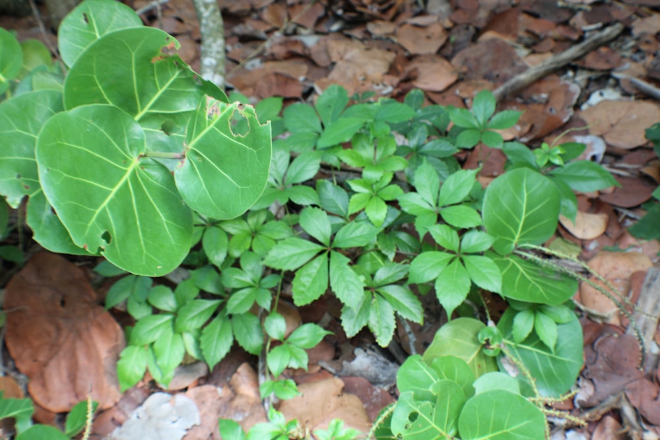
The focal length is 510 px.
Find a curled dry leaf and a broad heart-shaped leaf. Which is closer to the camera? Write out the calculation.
Curled dry leaf: pixel (325, 406), depth ≈ 70.6 cm
Broad heart-shaped leaf: pixel (113, 190), depth ≈ 45.9 cm
Depths: 45.9 < 70.6
Closer: broad heart-shaped leaf
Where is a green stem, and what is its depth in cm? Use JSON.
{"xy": [164, 155], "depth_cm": 47.4}
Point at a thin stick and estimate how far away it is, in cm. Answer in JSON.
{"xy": [556, 61], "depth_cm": 113.4}
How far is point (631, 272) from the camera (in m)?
0.820
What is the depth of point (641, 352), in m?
0.733
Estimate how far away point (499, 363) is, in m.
0.695
